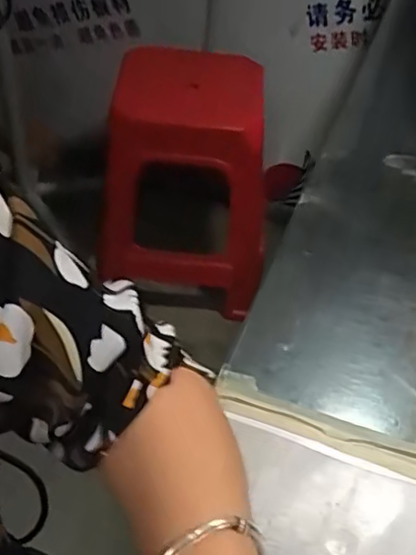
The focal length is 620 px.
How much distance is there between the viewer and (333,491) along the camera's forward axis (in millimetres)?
376

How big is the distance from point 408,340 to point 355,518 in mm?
166

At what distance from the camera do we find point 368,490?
0.38 metres

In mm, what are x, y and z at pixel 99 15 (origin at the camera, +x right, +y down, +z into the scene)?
(-289, -698, 1768)

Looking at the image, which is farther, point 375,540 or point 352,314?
point 352,314

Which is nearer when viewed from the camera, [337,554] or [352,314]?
[337,554]

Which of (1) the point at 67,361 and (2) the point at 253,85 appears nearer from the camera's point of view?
(1) the point at 67,361

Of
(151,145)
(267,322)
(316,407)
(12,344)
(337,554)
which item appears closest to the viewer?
(12,344)

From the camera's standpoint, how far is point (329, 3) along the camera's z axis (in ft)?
5.06

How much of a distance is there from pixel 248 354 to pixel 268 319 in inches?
1.75

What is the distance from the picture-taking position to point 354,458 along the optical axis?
1.302 ft

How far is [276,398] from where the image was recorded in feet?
1.40

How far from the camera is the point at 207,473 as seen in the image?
0.30 metres

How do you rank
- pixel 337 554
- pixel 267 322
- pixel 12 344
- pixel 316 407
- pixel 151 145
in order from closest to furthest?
pixel 12 344 → pixel 337 554 → pixel 316 407 → pixel 267 322 → pixel 151 145

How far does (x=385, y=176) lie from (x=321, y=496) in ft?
1.34

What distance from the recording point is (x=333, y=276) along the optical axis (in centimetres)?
53.7

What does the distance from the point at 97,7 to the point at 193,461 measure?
1.70m

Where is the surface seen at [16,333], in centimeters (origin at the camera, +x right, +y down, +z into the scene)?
(-7.4, 2.2, 24.0)

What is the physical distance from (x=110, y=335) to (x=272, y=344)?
0.718 feet

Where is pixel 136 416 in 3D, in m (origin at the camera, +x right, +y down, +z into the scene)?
(-0.037, 0.071, 0.309)

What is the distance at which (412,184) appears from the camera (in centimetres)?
65.5

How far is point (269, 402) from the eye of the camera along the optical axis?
0.42 meters

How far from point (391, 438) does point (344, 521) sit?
7.4 centimetres
